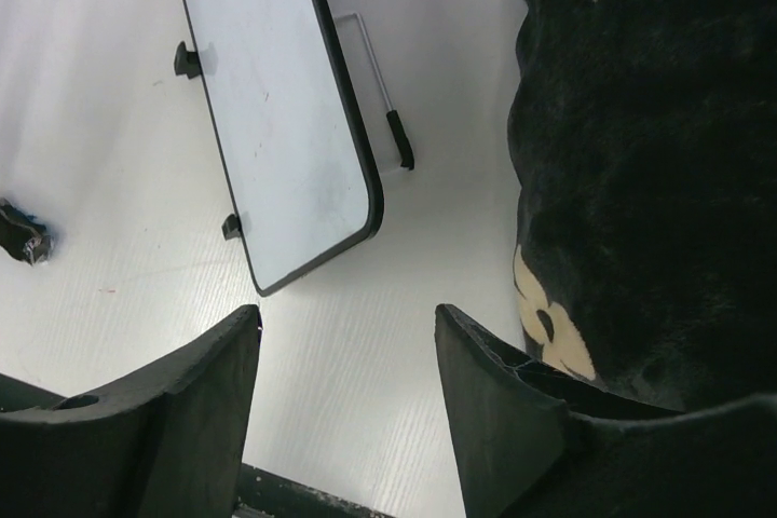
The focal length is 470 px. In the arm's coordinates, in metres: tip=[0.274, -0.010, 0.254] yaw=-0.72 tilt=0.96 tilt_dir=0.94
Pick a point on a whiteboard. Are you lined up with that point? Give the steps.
Whiteboard: at (287, 119)
Spot straight below the gripper: (386, 299)
Gap right in the picture ~ -0.048 m
Gap up in the picture ~ 0.105 m
Picture right, in the arm's axes = (cos(yaw), sin(yaw)) = (cos(-0.72), sin(-0.72)) = (0.752, -0.659)
Picture up, in the arm's axes = (-sin(yaw), cos(yaw)) = (0.659, 0.752)
Move = gap right * picture right + gap up * picture up = -0.048 * (0.752, -0.659) + 0.105 * (0.659, 0.752) = (0.033, 0.111) m
Target = tip + move = (0.274, -0.010) + (0.033, 0.111) = (0.307, 0.101) m
Length of the move = sqrt(0.033**2 + 0.111**2) = 0.116 m
Lined up (within 0.02 m)? 0.116 >= 0.02, so no
